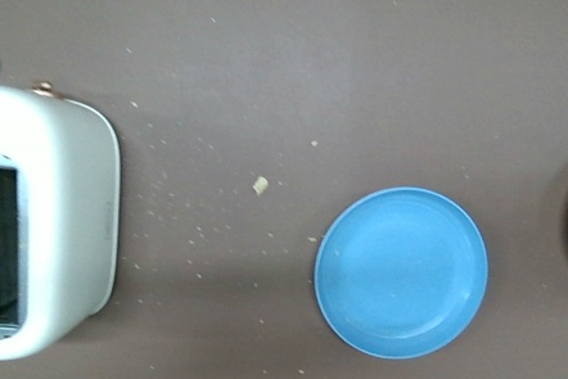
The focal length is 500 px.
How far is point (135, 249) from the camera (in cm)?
55.7
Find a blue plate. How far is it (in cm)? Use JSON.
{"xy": [400, 271], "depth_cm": 58.0}
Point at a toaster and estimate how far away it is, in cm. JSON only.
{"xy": [55, 219], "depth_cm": 39.3}
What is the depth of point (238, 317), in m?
0.581
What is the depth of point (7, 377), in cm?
57.3
